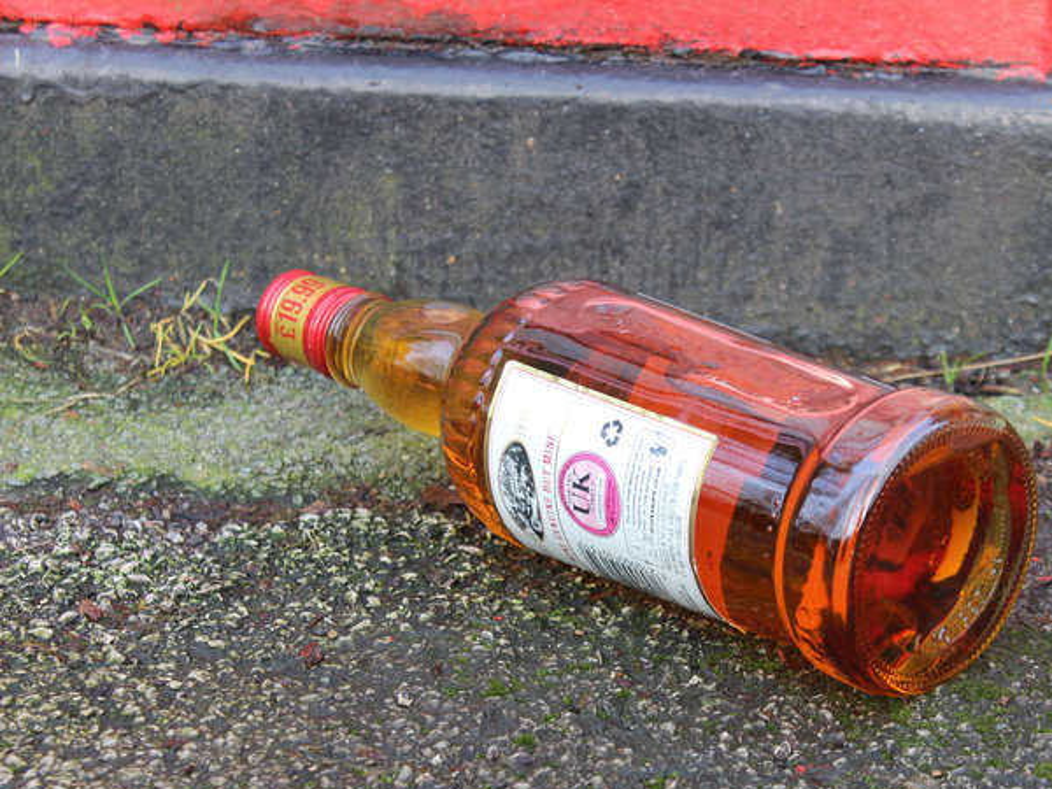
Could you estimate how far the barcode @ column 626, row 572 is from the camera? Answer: 55.2 cm
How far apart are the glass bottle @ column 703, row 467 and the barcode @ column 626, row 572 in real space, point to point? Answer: 4.9 cm
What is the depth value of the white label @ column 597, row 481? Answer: 53.8 cm
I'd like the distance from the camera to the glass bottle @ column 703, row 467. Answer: 52.3 cm
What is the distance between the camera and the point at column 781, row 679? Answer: 54.3 cm
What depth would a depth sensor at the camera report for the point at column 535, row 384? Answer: 55.3 cm
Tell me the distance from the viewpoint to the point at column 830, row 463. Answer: 51.1 cm
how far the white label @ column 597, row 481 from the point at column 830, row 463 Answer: 7.2 cm
